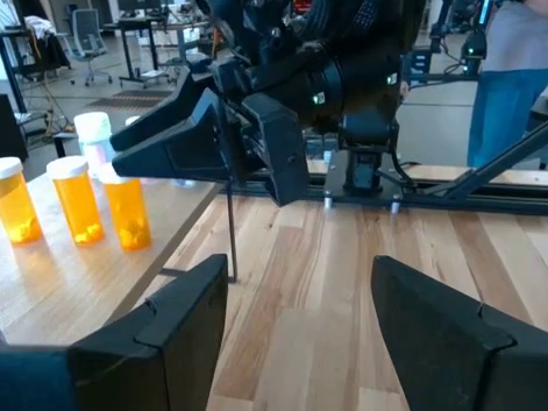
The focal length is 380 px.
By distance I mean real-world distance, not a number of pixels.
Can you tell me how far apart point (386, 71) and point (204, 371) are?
0.21m

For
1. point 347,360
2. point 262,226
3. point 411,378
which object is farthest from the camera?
point 262,226

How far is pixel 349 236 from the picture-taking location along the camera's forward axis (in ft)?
1.80

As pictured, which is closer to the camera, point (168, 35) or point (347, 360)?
point (347, 360)

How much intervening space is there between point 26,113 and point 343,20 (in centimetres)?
431.7

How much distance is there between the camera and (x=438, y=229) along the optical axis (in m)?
0.56

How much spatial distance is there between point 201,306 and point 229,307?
1.210 ft

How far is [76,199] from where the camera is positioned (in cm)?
26.7

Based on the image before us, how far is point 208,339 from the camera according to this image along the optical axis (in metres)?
0.08

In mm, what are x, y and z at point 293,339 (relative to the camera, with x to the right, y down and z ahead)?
(20, 137, 385)

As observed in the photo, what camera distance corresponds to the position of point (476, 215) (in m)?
0.59

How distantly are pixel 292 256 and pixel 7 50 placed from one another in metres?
4.35

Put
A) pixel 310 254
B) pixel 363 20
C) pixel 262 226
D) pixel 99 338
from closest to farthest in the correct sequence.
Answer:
1. pixel 99 338
2. pixel 363 20
3. pixel 310 254
4. pixel 262 226

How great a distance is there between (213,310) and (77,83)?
5.94 metres

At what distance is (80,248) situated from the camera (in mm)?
279

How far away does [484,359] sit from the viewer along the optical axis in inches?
2.38

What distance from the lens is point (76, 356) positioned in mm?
34

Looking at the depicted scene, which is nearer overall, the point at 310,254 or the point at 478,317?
the point at 478,317

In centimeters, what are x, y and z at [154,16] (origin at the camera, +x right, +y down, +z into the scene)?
(-160.9, -252.7, 503.4)

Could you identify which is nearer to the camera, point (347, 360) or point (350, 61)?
point (350, 61)

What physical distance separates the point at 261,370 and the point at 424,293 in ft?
1.01

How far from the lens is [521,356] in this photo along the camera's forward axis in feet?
0.18

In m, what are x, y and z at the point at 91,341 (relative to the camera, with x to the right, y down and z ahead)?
(-0.029, 0.022, 0.059)
